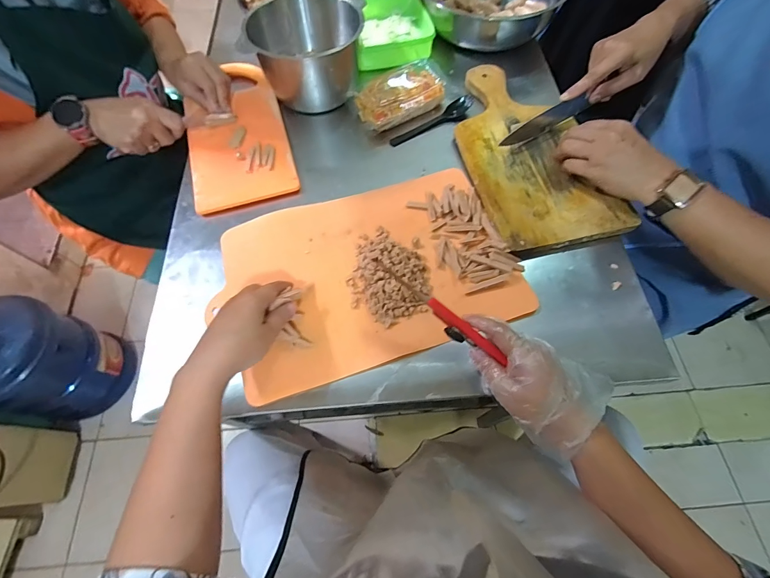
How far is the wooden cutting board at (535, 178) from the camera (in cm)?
51.3
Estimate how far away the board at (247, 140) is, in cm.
55.4
